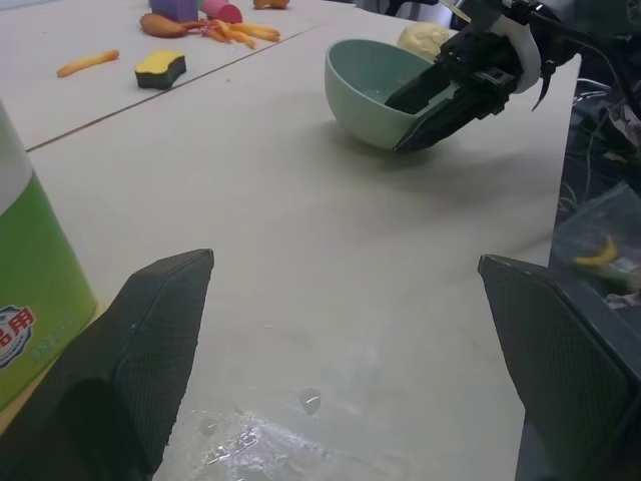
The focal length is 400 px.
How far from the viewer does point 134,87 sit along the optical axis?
0.399 m

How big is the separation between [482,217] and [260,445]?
21.6 centimetres

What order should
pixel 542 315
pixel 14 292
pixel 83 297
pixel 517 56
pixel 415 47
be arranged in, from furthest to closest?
pixel 415 47, pixel 517 56, pixel 83 297, pixel 14 292, pixel 542 315

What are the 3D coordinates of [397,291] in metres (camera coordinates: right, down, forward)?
(0.045, 0.029, 0.230)

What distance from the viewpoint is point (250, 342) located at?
0.201m

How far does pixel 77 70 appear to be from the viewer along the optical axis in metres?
0.412

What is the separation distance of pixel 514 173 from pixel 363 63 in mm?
167

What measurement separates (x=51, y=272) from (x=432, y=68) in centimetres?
29.5

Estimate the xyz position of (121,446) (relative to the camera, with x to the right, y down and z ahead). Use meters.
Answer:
(-0.031, 0.032, 0.060)

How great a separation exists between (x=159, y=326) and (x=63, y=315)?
0.361ft

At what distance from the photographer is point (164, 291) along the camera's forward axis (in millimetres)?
72

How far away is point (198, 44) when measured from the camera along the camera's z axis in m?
0.507

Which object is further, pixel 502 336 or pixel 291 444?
pixel 291 444

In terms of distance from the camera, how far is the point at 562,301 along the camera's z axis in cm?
7.0

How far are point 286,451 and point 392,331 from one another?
0.263 feet

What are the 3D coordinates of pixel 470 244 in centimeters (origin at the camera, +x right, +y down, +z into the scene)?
(10.2, 0.1, 26.7)

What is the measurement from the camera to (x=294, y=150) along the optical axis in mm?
336

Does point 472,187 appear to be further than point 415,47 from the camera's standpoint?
No

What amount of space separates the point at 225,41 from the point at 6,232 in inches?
19.06

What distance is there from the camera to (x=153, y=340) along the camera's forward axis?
6.6 centimetres

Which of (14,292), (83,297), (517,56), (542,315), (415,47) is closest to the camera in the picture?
(542,315)

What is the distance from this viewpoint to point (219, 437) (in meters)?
0.167

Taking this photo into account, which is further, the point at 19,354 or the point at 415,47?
the point at 415,47
